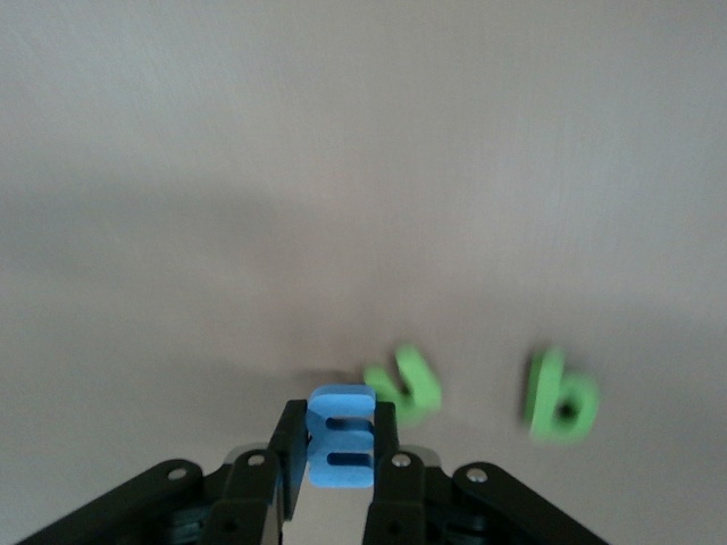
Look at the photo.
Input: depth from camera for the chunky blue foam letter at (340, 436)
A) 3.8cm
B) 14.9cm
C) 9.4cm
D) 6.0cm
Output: B) 14.9cm
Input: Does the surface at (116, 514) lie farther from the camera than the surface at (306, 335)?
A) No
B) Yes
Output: A) No
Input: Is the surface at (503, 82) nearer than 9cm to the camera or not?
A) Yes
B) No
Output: B) No
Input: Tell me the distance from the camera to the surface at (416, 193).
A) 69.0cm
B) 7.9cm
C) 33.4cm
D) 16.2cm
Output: D) 16.2cm
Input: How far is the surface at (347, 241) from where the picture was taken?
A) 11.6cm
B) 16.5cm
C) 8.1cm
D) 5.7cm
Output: B) 16.5cm
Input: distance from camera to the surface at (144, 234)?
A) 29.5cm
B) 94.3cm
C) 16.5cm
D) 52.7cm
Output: C) 16.5cm
